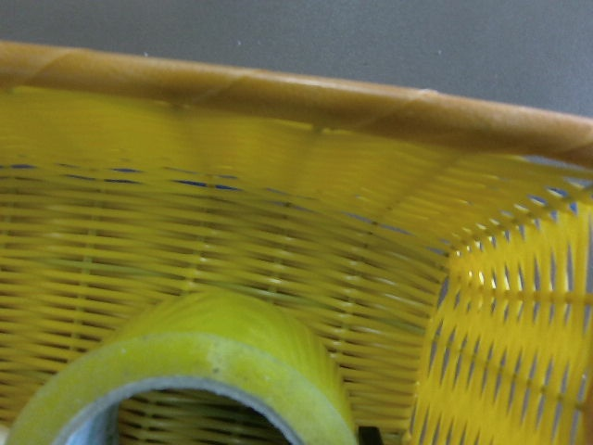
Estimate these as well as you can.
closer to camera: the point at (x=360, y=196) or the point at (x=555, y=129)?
The point at (x=555, y=129).
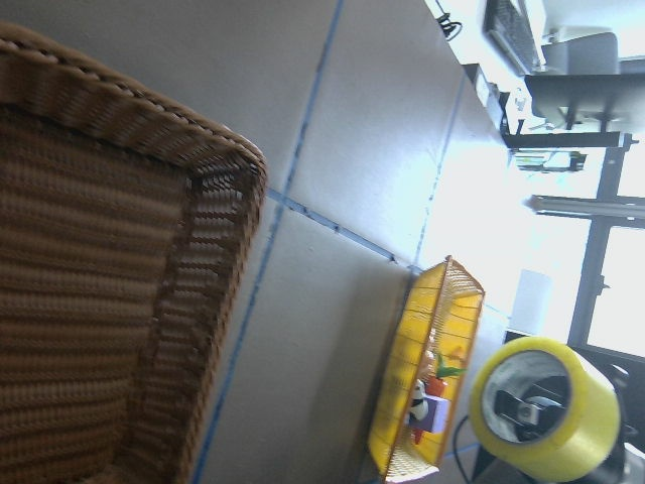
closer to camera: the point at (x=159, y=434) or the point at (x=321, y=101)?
The point at (x=159, y=434).
